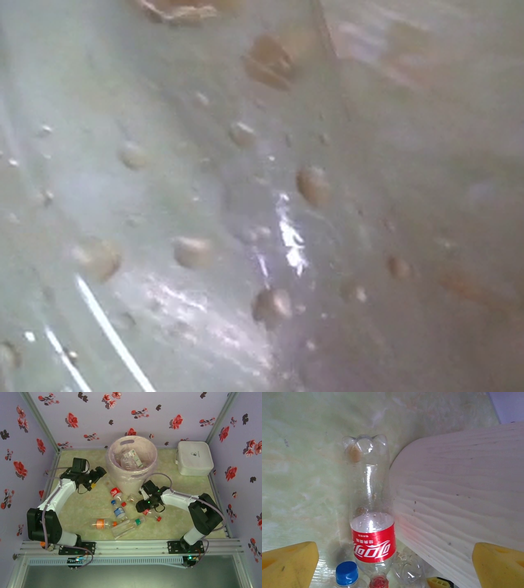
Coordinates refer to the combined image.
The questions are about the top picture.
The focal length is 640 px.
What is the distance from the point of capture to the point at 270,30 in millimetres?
103

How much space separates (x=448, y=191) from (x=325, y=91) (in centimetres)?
2.6

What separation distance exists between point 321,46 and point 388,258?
0.117ft

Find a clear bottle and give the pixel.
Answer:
(244, 354)

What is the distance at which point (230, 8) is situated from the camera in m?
0.103

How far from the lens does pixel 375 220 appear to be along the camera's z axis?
0.103 m

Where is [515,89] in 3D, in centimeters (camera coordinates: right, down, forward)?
(3.8, -1.6, 9.3)

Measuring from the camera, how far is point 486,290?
97 millimetres

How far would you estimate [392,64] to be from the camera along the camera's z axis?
101 mm

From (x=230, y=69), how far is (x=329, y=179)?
2.3 centimetres

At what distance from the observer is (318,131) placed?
0.347 feet

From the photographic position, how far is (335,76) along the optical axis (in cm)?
10.5

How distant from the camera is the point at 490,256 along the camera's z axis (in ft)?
0.316

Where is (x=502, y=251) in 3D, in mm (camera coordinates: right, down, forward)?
(37, 9, 95)
